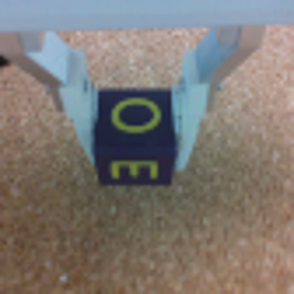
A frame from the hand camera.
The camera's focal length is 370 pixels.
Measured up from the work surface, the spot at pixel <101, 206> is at 0.0 cm.
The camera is 19.9 cm above the work surface.
